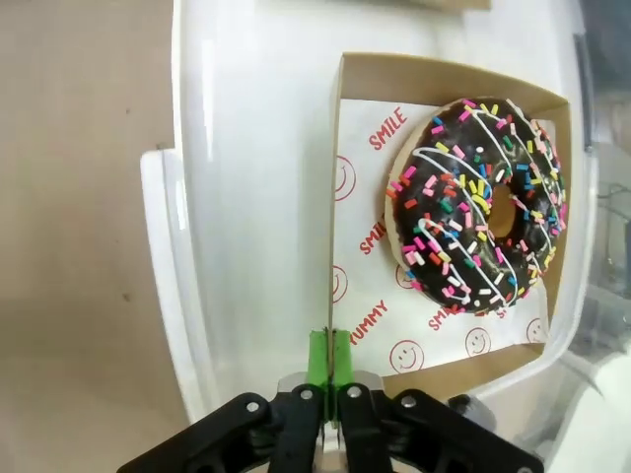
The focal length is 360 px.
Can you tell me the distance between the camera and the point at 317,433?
0.271 ft

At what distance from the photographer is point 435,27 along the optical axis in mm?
177

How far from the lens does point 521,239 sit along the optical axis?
0.406 ft

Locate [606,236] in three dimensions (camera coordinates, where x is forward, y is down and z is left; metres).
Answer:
(0.231, -0.006, -0.248)

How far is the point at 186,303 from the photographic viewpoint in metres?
0.15

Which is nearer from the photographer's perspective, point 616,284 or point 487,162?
point 487,162

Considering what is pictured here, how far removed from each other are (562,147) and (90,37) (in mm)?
244

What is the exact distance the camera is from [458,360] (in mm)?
159

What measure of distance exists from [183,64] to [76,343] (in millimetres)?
163

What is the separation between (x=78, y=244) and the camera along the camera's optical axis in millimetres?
159

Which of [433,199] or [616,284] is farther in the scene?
[616,284]

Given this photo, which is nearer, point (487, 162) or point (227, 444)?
point (227, 444)

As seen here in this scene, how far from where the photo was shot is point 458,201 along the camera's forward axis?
0.367ft

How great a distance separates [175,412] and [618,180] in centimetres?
37.0

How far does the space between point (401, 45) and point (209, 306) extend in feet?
0.58

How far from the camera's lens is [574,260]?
23.8 cm

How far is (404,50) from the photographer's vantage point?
176 millimetres

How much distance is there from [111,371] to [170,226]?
0.346 feet

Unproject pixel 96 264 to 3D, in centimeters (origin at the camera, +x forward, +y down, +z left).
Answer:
(16.4, 1.1, 11.6)

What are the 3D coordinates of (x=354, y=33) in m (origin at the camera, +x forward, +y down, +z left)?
(0.167, -0.113, -0.021)

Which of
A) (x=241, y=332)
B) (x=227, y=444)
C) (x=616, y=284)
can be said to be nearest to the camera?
(x=227, y=444)

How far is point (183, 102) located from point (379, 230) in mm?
102

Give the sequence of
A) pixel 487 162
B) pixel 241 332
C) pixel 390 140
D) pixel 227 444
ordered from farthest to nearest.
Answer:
pixel 241 332 → pixel 390 140 → pixel 487 162 → pixel 227 444
